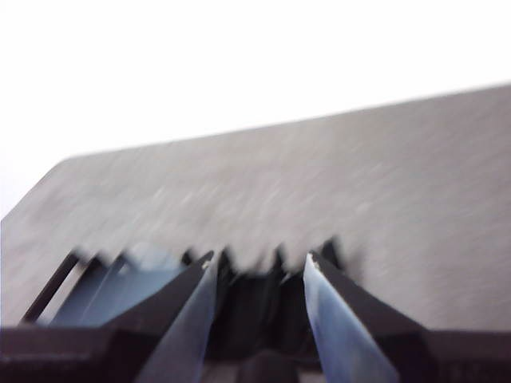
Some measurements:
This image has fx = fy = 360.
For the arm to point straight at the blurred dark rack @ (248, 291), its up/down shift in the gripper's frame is 8.7 inches down.
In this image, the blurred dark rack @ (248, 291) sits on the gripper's left.
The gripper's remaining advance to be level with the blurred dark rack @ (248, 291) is 10.9 inches.
